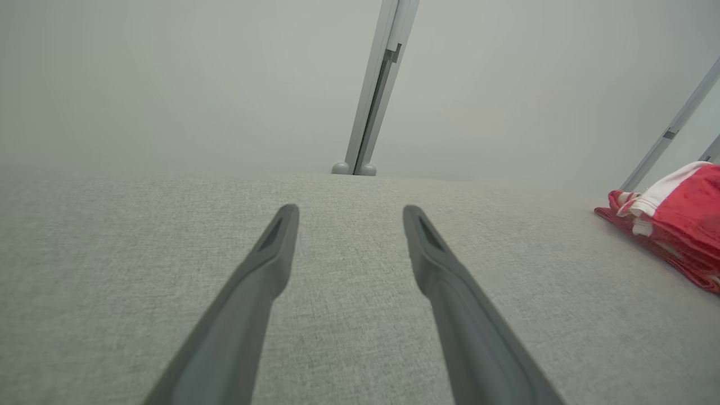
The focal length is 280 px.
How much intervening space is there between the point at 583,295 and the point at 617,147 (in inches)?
37.89

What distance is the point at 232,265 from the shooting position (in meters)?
0.17

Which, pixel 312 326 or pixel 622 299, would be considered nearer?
pixel 312 326

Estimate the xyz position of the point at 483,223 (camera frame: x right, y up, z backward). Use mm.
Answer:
(130, -31, -286)

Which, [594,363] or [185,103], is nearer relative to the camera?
[594,363]

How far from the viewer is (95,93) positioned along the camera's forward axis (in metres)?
0.43

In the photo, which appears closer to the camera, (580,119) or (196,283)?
(196,283)

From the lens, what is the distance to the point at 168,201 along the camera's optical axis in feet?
0.71

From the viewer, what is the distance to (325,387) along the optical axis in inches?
4.89

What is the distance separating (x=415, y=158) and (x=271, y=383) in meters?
0.62

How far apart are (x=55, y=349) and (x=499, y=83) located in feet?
2.50

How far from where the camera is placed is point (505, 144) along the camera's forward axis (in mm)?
739

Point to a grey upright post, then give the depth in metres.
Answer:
[373,90], 0.565 metres

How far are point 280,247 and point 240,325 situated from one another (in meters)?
0.03

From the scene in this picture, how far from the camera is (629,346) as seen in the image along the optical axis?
18.3cm

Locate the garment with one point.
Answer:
(680, 225)

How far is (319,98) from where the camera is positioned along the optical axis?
53.9 centimetres

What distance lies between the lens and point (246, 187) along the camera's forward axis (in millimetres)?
259

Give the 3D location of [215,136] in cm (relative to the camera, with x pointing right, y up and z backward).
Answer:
(-27.5, 10.9, -52.4)
